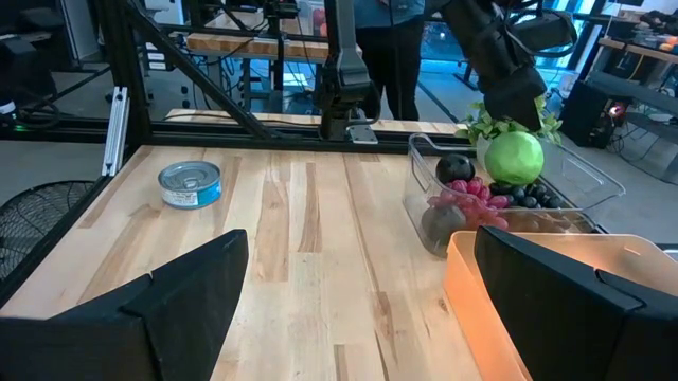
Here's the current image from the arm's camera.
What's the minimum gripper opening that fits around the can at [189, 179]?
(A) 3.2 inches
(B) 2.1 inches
(A) 3.2 inches
